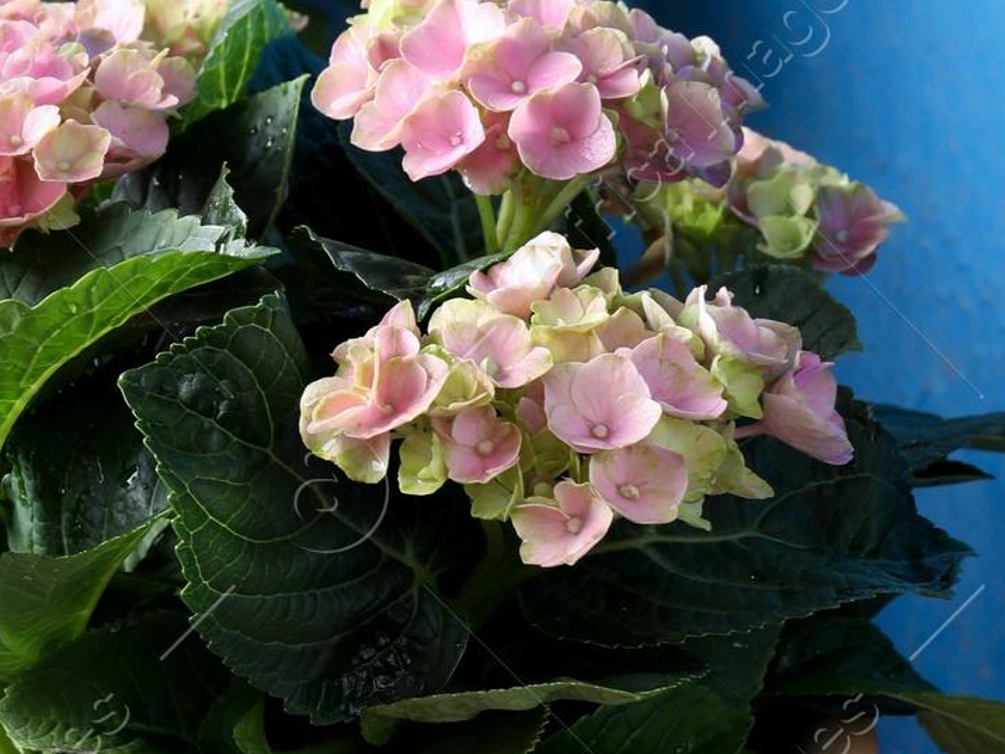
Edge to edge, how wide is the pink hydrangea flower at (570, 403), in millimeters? Probably around 118 mm.
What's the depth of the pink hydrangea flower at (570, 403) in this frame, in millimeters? 1012 mm, roughly.
